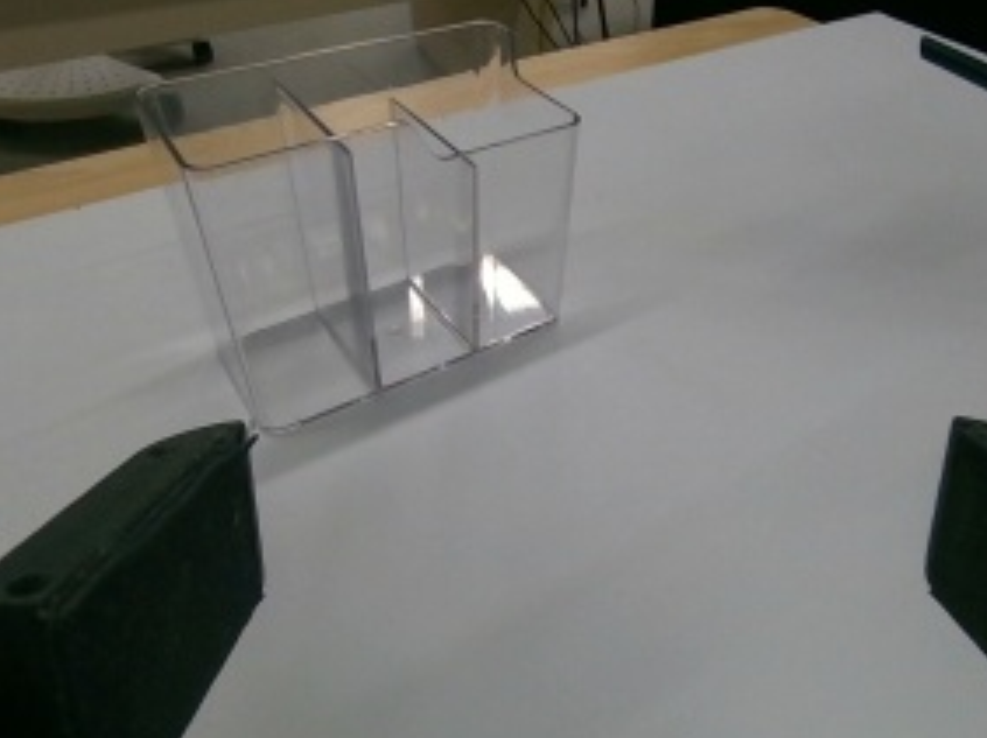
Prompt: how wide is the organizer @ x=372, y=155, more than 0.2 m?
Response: No.

